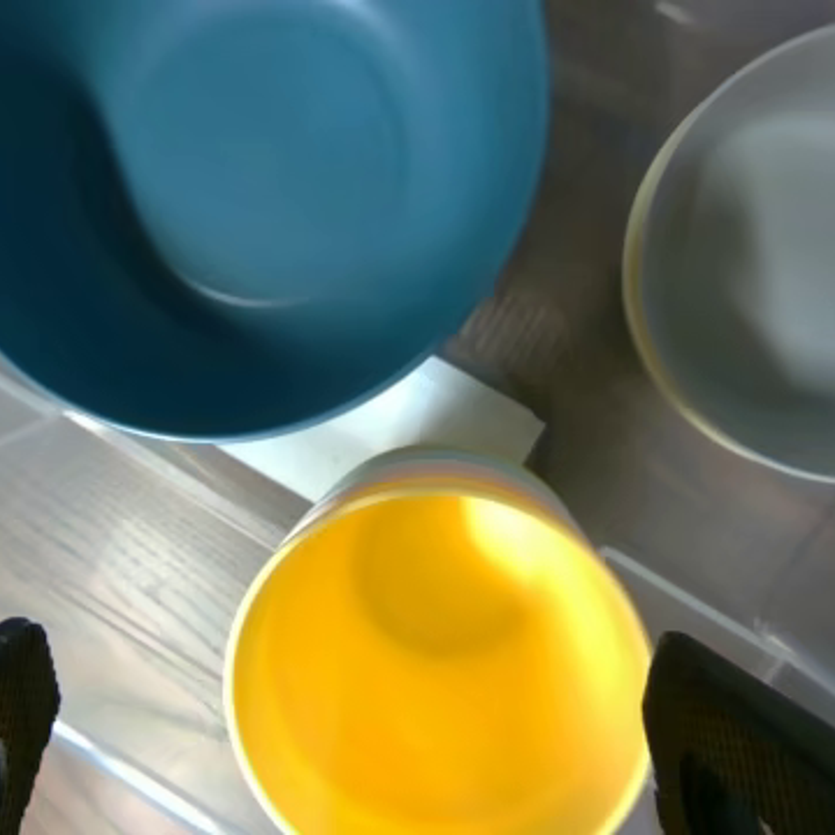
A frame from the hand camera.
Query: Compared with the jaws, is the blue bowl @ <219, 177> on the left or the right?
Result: Left
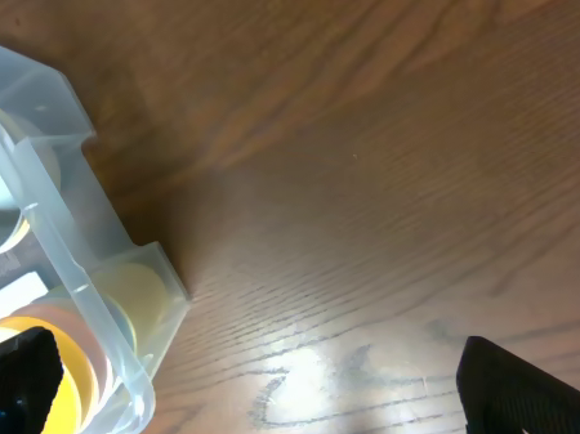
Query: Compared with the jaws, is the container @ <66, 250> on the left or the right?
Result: Left
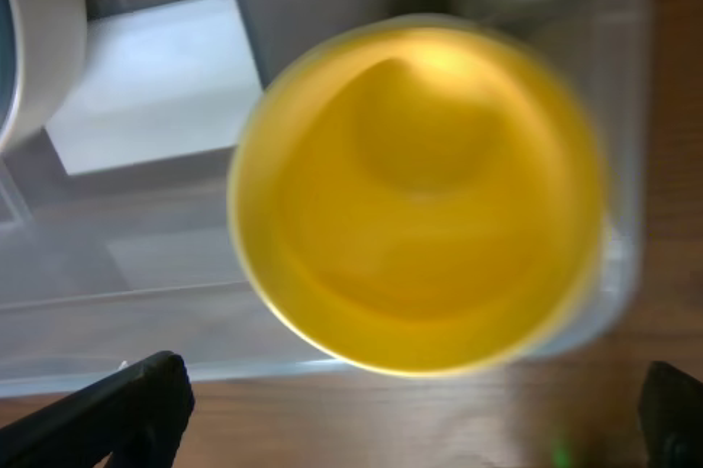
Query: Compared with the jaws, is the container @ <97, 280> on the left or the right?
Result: Left
